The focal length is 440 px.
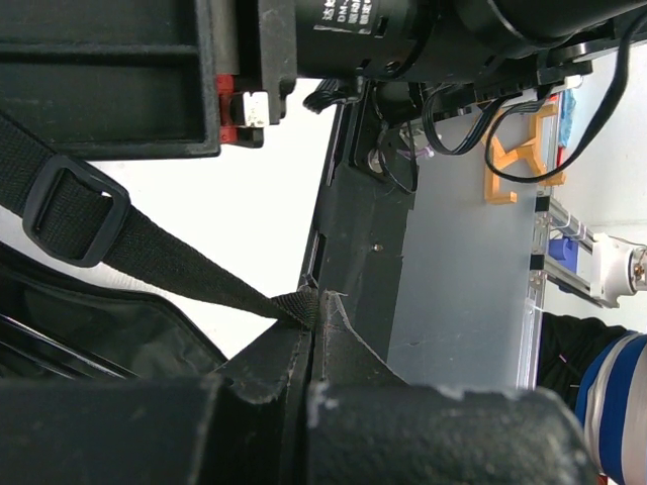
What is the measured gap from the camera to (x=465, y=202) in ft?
2.248

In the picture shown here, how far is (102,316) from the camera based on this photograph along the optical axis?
13.28 inches

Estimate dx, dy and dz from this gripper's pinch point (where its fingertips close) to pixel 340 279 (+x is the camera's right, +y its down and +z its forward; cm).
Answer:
(2.1, 2.4, 35.3)

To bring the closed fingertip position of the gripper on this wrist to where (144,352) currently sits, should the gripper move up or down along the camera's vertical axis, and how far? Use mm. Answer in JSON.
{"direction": "down", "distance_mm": 71}

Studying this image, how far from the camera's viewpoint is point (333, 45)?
148 millimetres

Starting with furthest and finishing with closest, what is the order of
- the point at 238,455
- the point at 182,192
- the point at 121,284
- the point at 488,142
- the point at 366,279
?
the point at 488,142 → the point at 366,279 → the point at 182,192 → the point at 121,284 → the point at 238,455

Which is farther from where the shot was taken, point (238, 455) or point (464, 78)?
point (464, 78)

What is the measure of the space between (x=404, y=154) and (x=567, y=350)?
0.750m

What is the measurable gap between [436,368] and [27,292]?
505 millimetres

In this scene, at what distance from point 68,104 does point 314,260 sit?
38.0cm

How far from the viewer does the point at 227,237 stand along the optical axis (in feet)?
1.347

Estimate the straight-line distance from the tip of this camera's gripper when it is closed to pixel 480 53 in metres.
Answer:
0.119

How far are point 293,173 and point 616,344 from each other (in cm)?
94.9

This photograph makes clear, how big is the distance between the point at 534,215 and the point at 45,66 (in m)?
0.895

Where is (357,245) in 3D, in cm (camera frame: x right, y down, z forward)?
(4.1, 0.3, 52.2)

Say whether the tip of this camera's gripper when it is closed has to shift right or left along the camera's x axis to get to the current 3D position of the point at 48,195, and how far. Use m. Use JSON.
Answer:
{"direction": "left", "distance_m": 0.064}

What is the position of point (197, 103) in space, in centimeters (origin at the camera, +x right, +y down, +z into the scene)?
(-3.2, -3.6, 11.4)

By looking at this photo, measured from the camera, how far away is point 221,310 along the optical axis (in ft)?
1.327

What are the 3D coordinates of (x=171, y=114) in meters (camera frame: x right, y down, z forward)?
(-0.039, -0.033, 0.114)

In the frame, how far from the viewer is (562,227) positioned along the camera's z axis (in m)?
0.913

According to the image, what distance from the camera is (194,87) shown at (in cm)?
11.3

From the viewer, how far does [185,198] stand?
1.263 feet

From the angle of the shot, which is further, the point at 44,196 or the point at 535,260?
the point at 535,260

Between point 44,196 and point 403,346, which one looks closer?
point 44,196

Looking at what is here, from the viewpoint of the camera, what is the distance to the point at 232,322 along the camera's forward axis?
411 mm

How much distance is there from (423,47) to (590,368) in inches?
41.72

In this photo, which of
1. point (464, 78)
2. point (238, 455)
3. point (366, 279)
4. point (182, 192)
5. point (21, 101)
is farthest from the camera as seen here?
point (366, 279)
